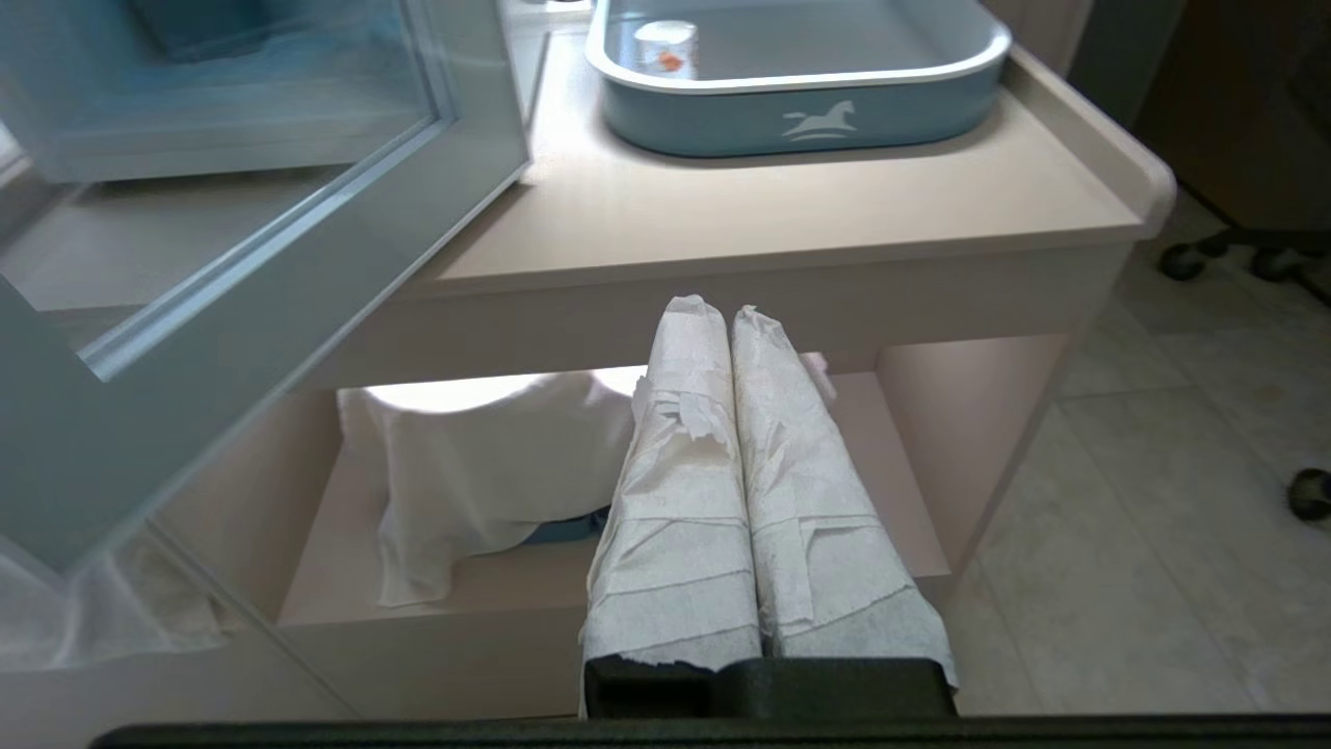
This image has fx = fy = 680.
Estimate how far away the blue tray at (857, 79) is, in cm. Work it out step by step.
Real span ≈ 30.7 cm
Edge pixels: (603, 79), (998, 79)
Span in the image = 998 - 603 = 395 px
Depth = focal length · real span / span in the image = 680 · 30.7 / 395 = 52.9 cm
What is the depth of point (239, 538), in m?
0.747
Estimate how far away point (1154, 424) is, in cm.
142.3
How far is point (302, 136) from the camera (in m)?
0.514
